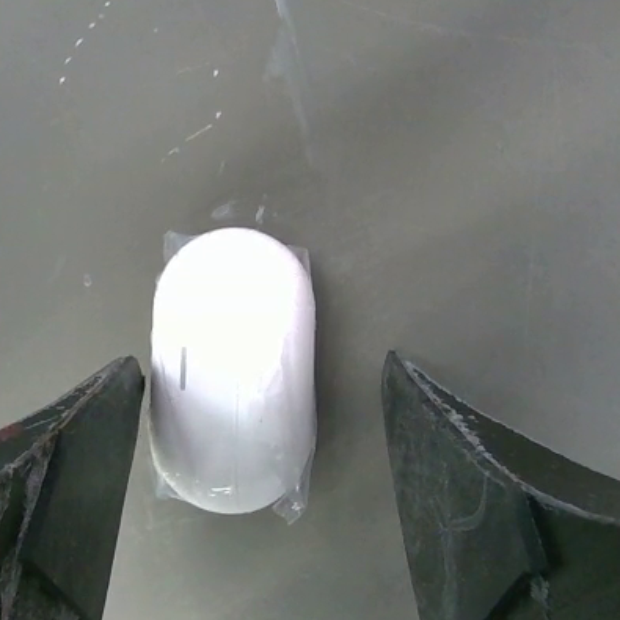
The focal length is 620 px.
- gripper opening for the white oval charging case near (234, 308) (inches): 1.4
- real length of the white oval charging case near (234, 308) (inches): 2.5
